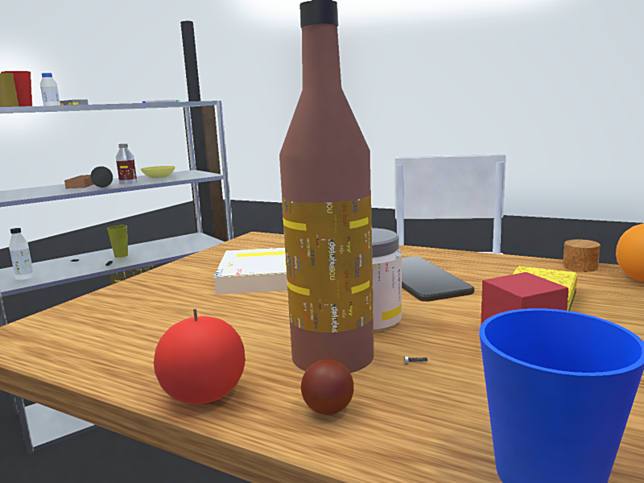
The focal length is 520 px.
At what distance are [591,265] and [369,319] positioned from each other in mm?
382

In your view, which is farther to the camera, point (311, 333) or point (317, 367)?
point (311, 333)

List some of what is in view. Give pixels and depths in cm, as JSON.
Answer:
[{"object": "ball", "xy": [327, 386], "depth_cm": 36.9}, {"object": "cylinder", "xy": [581, 255], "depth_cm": 67.3}, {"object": "cup", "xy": [558, 405], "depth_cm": 26.3}, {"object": "bottle", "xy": [327, 208], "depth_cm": 40.8}]

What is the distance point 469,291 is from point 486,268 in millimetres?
112

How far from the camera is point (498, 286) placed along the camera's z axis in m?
0.48

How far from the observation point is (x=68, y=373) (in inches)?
18.45

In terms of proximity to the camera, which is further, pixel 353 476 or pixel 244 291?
pixel 244 291

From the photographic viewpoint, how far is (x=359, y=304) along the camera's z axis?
437 millimetres

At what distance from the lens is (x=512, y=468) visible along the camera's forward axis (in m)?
0.30

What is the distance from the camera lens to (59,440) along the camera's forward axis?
1750 mm

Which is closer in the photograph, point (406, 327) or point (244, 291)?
point (406, 327)

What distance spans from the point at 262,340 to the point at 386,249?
15.3cm

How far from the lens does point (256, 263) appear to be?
694 mm

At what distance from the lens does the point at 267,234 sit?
956 millimetres

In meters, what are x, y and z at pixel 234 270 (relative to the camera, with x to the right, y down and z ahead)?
(-0.112, 0.038, 0.666)

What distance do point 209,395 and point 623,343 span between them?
0.915ft

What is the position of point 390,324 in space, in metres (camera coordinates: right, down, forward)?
(0.068, 0.084, 0.523)

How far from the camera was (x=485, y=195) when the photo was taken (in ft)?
6.64
